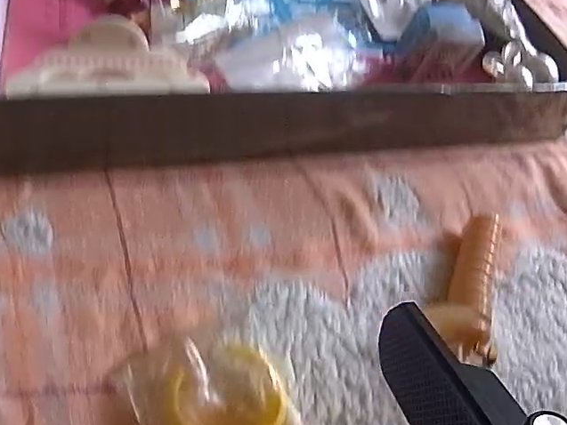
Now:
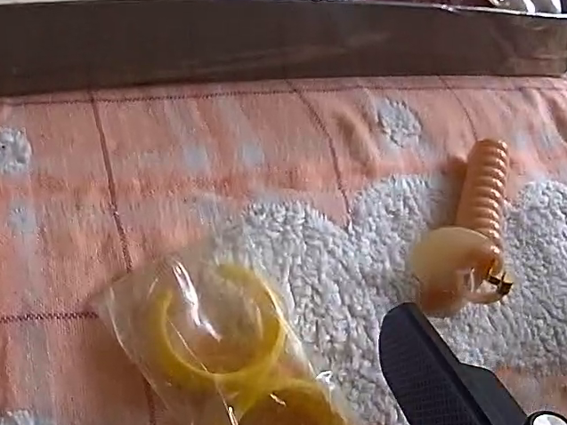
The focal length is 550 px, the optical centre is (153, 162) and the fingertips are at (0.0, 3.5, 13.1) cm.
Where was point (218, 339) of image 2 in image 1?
[225, 412]
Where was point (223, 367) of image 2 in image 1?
out of view
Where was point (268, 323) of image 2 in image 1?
[271, 398]
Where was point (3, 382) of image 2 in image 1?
out of view
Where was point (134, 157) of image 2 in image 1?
[149, 239]
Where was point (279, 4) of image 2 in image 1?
[286, 95]
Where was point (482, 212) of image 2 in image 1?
[474, 286]
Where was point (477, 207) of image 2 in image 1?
[469, 282]
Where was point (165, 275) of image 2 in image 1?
[177, 354]
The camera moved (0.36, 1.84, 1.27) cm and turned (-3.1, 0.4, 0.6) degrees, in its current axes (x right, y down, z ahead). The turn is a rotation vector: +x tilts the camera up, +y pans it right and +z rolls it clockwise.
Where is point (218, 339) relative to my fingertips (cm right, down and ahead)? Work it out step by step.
In image 1: (225, 412)
Lens distortion: too large to triangulate
Depth by eye ≈ 14.4 cm
Right of the camera ≈ 1.8 cm
Down from the camera ≈ 4.8 cm
Offset = (right, down, depth) - fingertips = (1.8, 4.8, 14.4) - (0.0, 3.5, 13.1) = (1.8, 1.3, 1.3) cm
Would closing now pinch that exact spot? maybe
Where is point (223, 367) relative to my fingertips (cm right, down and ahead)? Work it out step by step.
In image 1: out of view, so can't triangulate
Depth by eye ≈ 13.6 cm
Right of the camera ≈ 1.8 cm
Down from the camera ≈ 5.4 cm
Offset = (right, down, depth) - fingertips = (1.8, 5.4, 13.6) - (0.0, 3.5, 13.1) = (1.8, 1.9, 0.5) cm
Would closing now pinch that exact spot? no
